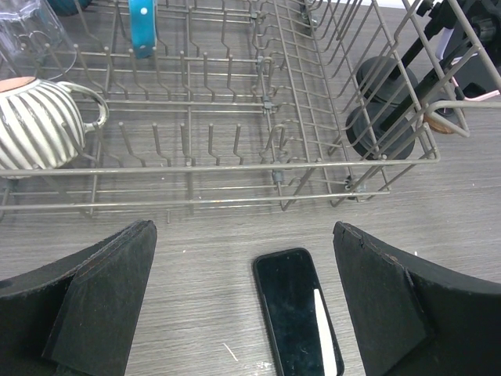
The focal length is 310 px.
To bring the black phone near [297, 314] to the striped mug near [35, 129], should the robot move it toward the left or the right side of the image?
left

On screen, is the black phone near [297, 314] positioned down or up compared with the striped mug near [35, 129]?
down

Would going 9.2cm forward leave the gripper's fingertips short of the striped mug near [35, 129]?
yes

